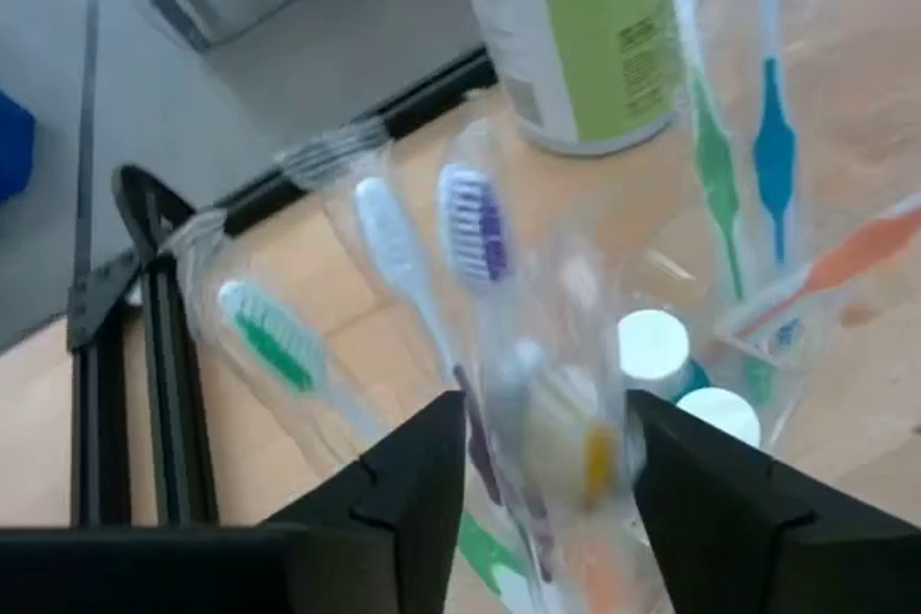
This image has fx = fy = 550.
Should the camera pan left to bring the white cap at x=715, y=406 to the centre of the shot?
no
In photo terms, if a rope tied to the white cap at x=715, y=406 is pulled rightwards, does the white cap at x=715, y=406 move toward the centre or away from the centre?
away from the centre
